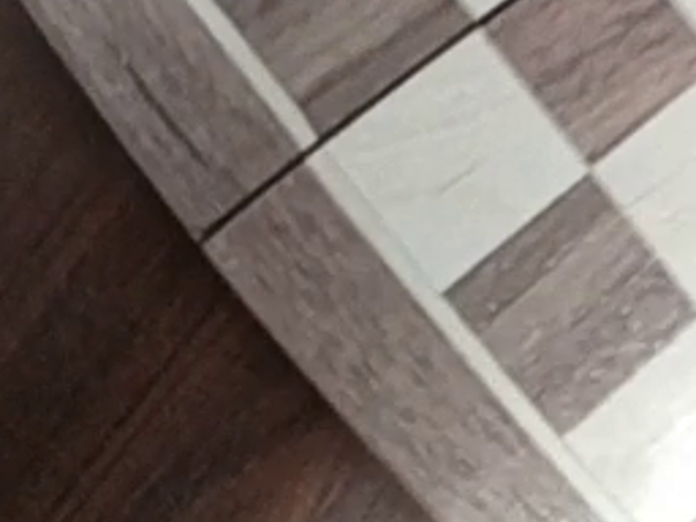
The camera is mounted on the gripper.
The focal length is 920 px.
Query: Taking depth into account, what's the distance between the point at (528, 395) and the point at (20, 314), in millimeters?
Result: approximately 92 millimeters
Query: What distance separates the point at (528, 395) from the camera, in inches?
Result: approximately 5.4 inches
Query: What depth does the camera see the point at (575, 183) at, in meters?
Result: approximately 0.139 meters
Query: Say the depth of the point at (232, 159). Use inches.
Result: approximately 5.4 inches
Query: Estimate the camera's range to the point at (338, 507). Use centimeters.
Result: approximately 16.1 centimeters
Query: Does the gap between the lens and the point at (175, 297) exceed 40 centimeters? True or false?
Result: false
